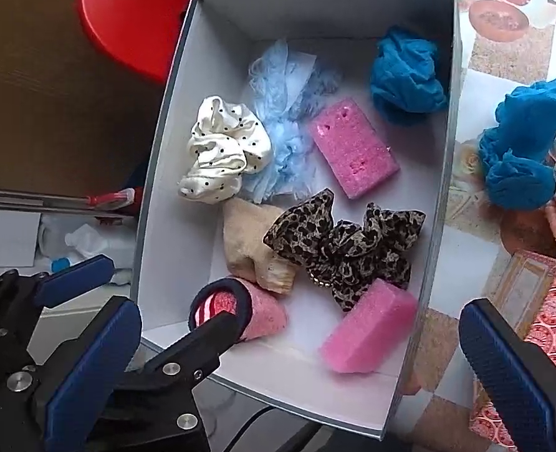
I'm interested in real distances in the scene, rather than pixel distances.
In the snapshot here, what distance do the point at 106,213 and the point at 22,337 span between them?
0.904 m

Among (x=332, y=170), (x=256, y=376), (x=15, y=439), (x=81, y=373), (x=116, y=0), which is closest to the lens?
(x=15, y=439)

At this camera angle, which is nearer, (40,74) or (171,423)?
(171,423)

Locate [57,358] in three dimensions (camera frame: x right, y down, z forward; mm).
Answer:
(-54, 34, 80)

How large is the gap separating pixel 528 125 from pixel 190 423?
0.238m

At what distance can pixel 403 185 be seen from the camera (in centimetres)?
28.2

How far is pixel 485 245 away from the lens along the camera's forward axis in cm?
25.5

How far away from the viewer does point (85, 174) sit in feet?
3.089

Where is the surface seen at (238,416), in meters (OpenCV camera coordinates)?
(-0.117, 0.548, 1.007)

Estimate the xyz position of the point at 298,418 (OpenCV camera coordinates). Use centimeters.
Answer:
(4.9, 50.7, 92.0)

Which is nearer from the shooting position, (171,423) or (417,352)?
(171,423)

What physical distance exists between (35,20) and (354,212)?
77.7 centimetres

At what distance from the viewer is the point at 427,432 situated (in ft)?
0.871

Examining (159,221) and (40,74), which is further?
(40,74)

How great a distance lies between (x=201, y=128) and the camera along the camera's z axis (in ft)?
0.880

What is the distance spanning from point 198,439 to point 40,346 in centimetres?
94.5

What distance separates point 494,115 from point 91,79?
0.885 m

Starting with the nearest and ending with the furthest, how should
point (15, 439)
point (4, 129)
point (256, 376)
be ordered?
point (15, 439) → point (256, 376) → point (4, 129)

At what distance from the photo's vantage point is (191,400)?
0.423 feet

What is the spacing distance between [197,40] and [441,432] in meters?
0.376

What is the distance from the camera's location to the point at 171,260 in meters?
0.311

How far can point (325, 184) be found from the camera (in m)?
0.312

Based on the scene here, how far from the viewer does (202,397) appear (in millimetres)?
1066
